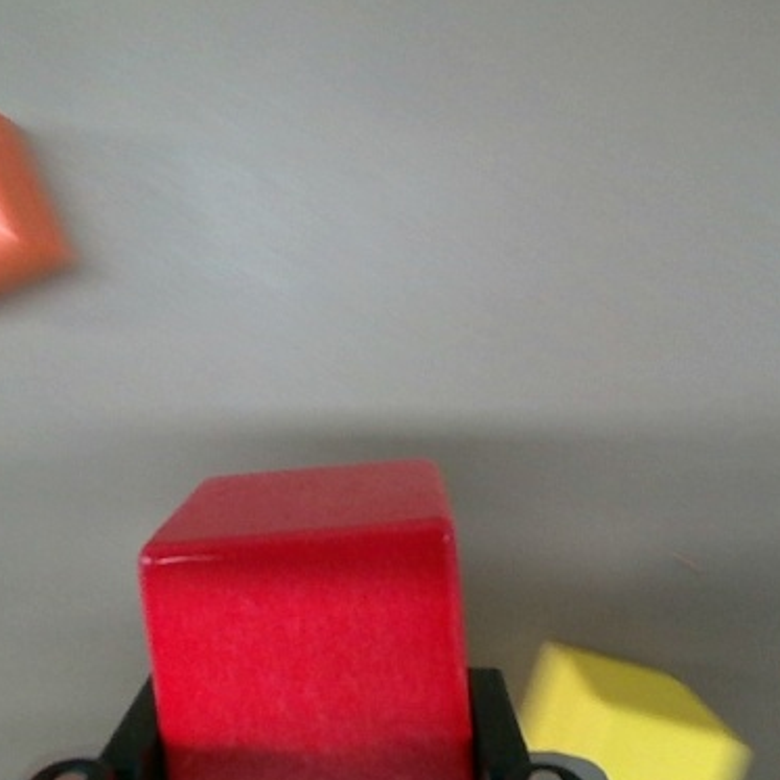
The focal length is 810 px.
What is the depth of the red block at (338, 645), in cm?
12.8
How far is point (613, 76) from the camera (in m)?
0.279
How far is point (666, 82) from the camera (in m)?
0.281
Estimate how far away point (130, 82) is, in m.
0.268
